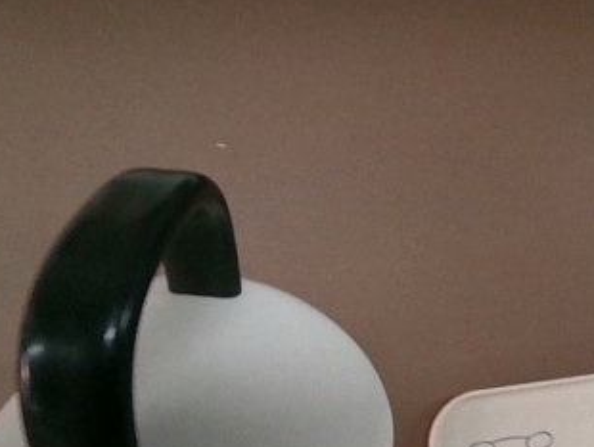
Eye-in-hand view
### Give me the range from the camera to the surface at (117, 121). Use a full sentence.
The estimated depth of the surface at (117, 121) from the camera is 46.3 centimeters.

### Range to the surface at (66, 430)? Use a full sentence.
The image puts the surface at (66, 430) at a depth of 10.4 centimeters.

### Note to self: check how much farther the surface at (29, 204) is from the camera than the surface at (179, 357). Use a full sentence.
With the surface at (179, 357) set to zero depth, the surface at (29, 204) sits at 31.0 centimeters.

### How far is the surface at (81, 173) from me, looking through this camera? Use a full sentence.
The distance between the lens and the surface at (81, 173) is 45.6 centimeters.

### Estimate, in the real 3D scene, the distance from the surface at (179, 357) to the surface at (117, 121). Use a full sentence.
The surface at (179, 357) and the surface at (117, 121) are 34.4 centimeters apart.

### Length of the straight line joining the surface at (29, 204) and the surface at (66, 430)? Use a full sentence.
Measured point to point, the surface at (29, 204) and the surface at (66, 430) are 36.8 centimeters apart.

